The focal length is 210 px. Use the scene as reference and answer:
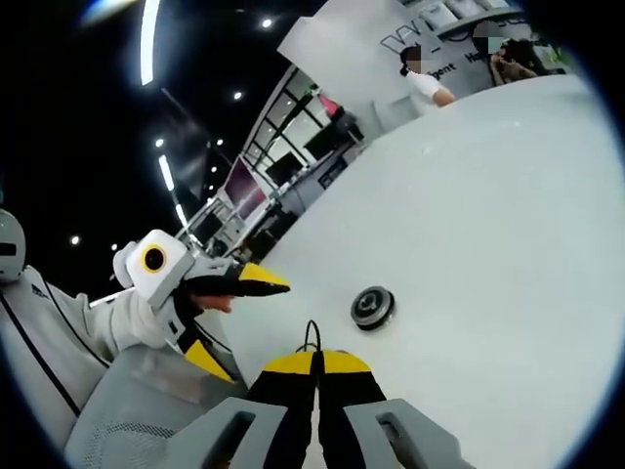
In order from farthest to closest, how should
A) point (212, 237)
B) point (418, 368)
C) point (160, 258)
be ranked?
1. point (212, 237)
2. point (160, 258)
3. point (418, 368)

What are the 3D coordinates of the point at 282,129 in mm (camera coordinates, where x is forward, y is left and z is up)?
(3368, 607, 2223)

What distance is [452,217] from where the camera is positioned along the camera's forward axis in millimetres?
203

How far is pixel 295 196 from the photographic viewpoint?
7.582 feet

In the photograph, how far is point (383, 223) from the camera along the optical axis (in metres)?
0.311

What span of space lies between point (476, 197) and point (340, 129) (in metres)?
2.306

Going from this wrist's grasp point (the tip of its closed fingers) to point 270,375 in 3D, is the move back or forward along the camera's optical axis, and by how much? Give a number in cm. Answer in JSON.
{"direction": "back", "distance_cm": 5.5}

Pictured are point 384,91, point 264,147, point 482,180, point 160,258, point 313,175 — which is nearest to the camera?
point 160,258

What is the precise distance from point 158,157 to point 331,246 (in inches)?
121.02

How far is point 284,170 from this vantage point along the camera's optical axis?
8.287 feet

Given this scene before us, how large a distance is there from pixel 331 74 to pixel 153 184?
3027mm

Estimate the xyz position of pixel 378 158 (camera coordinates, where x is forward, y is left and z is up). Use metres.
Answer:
(0.649, -0.221, 0.313)

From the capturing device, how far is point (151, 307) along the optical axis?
16.3 centimetres

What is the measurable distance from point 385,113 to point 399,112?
24.8 centimetres

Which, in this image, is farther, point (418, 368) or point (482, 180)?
point (482, 180)

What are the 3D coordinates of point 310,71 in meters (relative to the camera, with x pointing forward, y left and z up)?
(1.744, 0.059, 2.053)

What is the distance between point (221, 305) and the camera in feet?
0.775

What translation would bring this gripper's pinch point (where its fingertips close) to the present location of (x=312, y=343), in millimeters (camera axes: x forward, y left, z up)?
(93, 7, -47)

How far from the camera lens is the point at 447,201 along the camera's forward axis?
22.8cm

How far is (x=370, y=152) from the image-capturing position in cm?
82.3

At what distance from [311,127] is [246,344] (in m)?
3.545

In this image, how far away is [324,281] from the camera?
1.008ft

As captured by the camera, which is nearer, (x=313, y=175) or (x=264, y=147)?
(x=313, y=175)

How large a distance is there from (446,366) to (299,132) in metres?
3.853

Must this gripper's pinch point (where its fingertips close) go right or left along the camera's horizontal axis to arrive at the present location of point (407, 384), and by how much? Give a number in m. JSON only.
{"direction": "right", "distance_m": 0.063}

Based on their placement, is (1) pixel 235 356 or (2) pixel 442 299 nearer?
(2) pixel 442 299

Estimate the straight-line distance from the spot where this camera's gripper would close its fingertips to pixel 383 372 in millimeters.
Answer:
63
